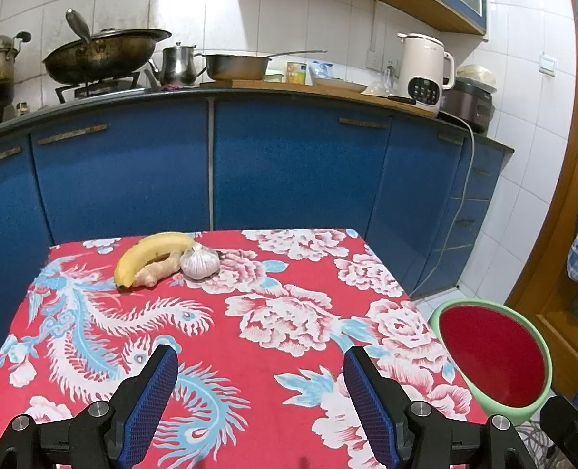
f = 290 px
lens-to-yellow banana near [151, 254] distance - 39.1cm
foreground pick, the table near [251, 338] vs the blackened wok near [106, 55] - the table
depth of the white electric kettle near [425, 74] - 81.8cm
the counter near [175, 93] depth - 47.3cm
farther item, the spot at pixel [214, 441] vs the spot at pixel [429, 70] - the spot at pixel [429, 70]
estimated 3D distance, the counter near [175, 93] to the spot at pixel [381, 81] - 108.0cm
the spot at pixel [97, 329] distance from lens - 27.8cm
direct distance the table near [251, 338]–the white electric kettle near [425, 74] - 98.4cm
